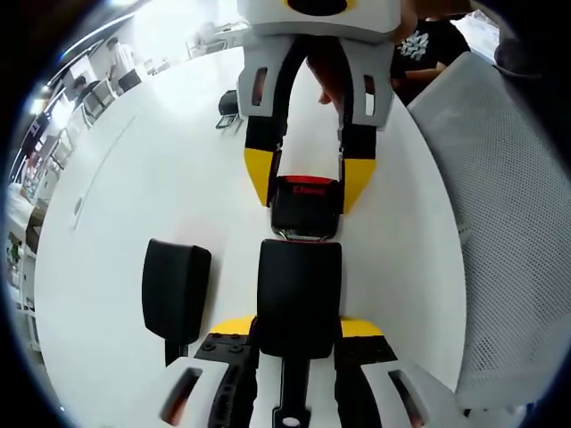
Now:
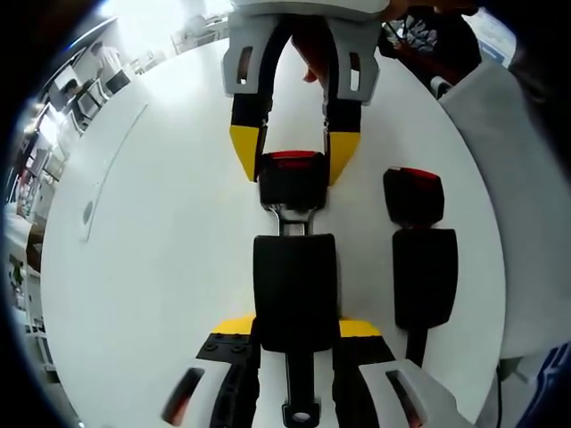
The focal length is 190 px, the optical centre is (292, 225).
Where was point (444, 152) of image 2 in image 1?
[399, 158]
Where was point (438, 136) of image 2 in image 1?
[396, 141]
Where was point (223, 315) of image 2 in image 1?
[137, 293]
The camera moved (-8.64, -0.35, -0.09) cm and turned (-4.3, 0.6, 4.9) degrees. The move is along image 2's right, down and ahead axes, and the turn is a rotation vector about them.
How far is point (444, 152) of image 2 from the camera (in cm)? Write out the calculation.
Same point in image 1: (399, 158)
Lens distortion: too large to triangulate
Estimated depth ≈ 17.1 cm
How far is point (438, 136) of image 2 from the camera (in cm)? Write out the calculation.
Same point in image 1: (396, 141)
Lens distortion: too large to triangulate
Estimated depth ≈ 17.9 cm
